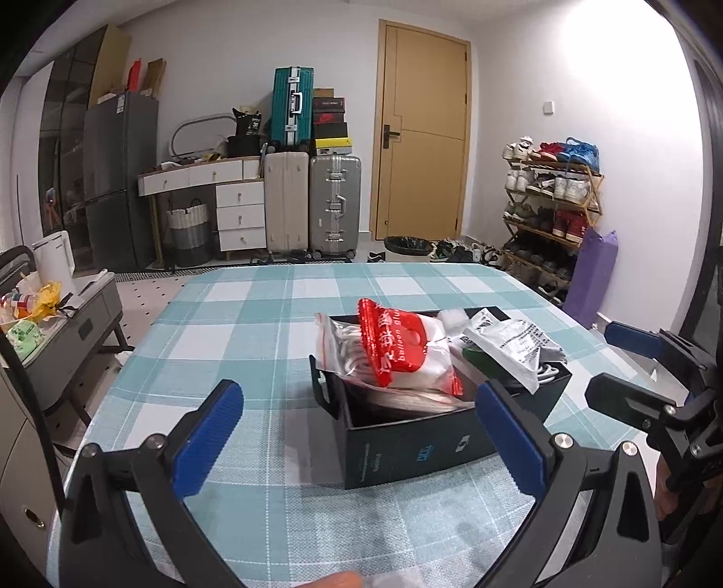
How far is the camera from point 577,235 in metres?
1.081

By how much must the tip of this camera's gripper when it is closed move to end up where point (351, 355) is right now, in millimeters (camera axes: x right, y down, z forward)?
(-5, -1, 39)

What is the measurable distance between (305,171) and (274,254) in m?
0.617

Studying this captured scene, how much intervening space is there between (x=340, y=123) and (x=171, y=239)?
1501 millimetres

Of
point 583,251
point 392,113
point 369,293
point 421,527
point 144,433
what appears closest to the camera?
point 421,527

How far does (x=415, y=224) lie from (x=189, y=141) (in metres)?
2.127

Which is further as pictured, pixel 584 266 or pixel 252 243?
pixel 252 243

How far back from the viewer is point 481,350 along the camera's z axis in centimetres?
18.6

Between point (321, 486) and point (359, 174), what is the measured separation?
6.012 feet

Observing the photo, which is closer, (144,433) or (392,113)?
(144,433)

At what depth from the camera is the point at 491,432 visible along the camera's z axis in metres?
0.092

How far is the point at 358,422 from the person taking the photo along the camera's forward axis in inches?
5.98

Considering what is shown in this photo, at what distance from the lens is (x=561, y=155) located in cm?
102.5

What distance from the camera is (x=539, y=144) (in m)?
1.326

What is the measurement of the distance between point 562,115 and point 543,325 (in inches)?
68.34

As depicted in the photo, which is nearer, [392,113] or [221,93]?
[221,93]

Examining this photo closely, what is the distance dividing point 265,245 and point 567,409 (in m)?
1.909

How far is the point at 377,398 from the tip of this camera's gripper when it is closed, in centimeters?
2.9

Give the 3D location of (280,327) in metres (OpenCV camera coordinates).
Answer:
(-0.100, 0.033, 0.341)

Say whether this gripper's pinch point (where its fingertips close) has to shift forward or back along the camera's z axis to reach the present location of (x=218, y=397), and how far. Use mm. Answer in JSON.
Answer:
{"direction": "back", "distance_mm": 40}

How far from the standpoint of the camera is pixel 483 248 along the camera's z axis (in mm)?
1976

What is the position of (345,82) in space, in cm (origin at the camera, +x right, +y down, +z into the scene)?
(-11.9, -177.6, 174.3)

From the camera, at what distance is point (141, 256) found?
163.9cm

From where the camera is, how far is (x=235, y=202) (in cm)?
165.3

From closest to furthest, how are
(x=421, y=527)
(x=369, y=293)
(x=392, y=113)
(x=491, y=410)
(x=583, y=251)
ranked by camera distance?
(x=491, y=410) → (x=421, y=527) → (x=369, y=293) → (x=583, y=251) → (x=392, y=113)

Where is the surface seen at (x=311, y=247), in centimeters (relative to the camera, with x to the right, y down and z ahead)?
(-33.9, -37.9, 191.5)

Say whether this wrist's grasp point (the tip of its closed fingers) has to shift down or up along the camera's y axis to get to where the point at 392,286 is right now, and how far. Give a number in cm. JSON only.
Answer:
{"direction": "up", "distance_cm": 6.1}
